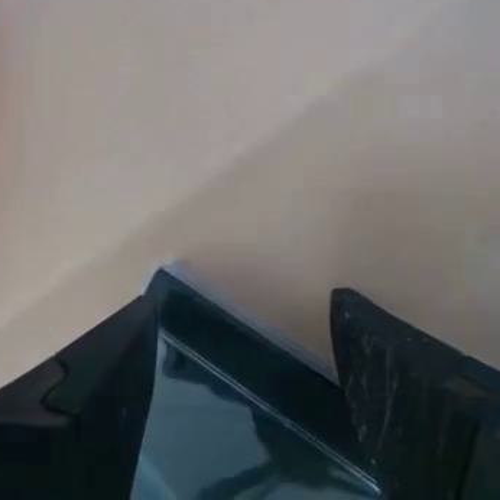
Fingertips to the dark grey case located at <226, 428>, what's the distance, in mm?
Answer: approx 31 millimetres
